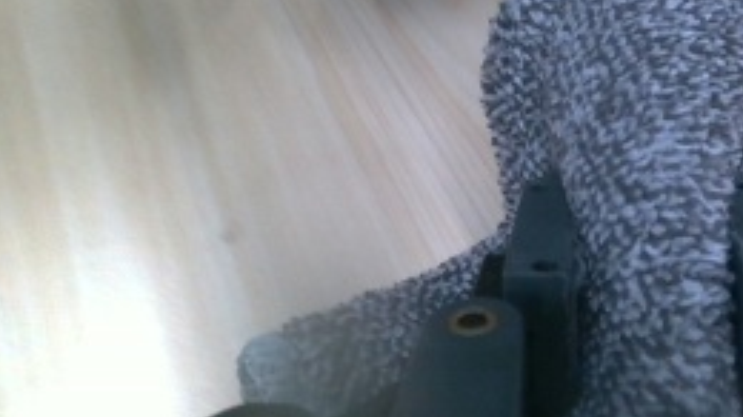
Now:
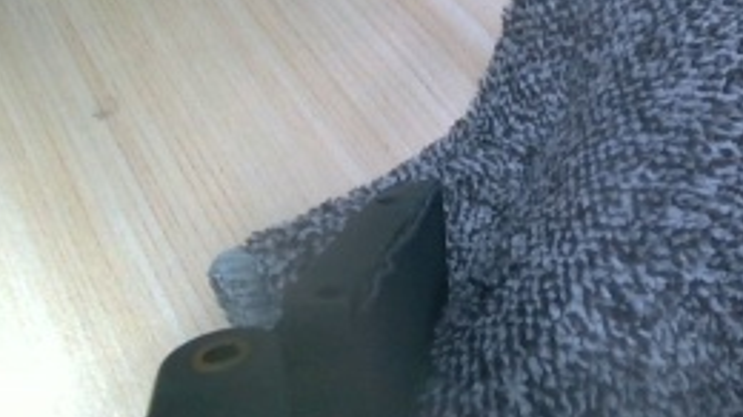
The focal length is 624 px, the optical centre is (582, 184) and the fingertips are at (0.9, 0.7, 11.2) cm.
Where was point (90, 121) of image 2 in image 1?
[218, 243]
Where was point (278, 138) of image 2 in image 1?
[358, 265]
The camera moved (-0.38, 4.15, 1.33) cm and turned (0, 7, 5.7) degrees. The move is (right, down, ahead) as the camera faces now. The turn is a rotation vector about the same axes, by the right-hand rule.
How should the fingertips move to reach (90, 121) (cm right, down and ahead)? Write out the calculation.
In image 1: (218, 243)
Lens distortion: small
Corrected for the turn = (218, 243) rotated by (0, -7, -5.7) degrees = (116, 291)
Shift in y = 291 - 121 = 170 px
Pixels from centre = 291 - 184 = 107 px
Depth = (focal length * move down - pixels from centre * move ahead) / shift = (624 * 4.15 - 107 * 1.33) / 170 = (2589.6 - 142.31) / 170 = 2447.29 / 170 = 14.4 cm
Right of the camera ~ -11.5 cm
Down from the camera ~ -1.5 cm
From the fingertips = (right, down, depth) - fingertips = (-11.5, -1.5, 14.4) - (0.9, 0.7, 11.2) = (-12.4, -2.2, 3.2) cm
Between the fingers? no
